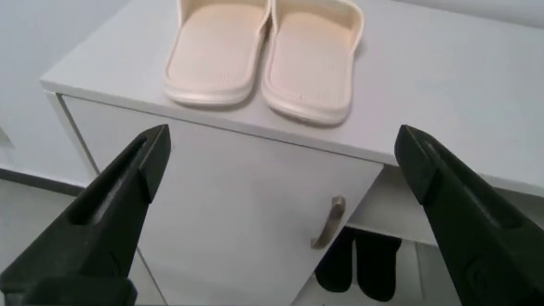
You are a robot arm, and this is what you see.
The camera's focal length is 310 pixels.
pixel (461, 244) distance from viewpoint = 9 cm.
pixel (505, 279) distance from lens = 7 cm.
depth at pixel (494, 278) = 7 cm.
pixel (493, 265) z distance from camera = 7 cm.
